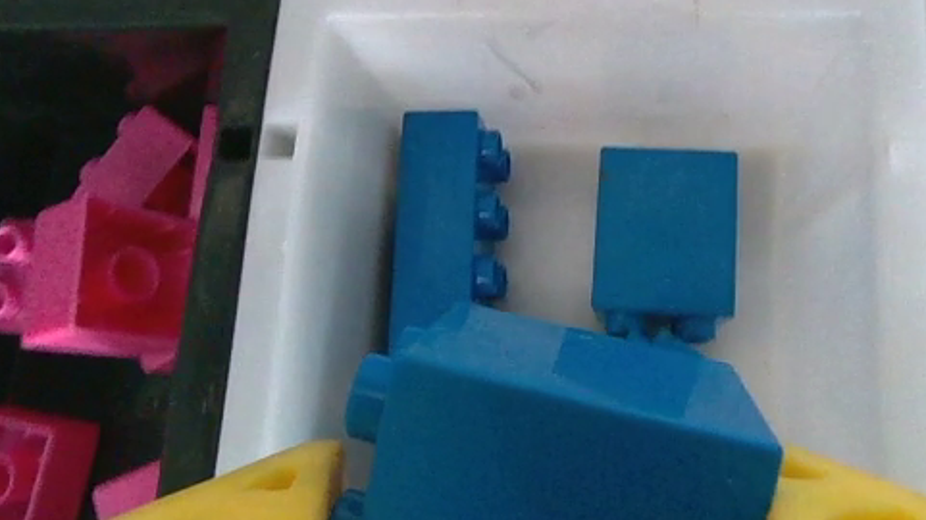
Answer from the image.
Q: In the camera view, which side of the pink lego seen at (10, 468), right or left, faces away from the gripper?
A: Left.
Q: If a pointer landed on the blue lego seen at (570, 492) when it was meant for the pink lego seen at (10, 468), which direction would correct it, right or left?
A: Left.
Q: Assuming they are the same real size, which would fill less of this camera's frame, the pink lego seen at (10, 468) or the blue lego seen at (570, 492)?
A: The pink lego.
